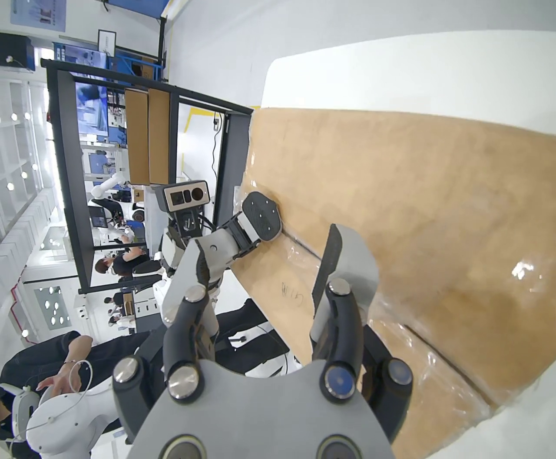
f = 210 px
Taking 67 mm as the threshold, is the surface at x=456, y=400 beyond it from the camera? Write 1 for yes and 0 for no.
1

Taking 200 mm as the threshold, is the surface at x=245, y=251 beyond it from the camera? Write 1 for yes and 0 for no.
1

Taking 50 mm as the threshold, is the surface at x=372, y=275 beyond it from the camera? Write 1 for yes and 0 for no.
1

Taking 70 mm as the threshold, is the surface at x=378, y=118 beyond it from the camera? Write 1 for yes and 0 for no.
1

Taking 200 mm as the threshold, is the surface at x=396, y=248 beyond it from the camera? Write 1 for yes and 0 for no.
0

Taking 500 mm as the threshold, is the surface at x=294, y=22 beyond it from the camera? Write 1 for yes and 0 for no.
1

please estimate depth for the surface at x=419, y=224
about 125 mm

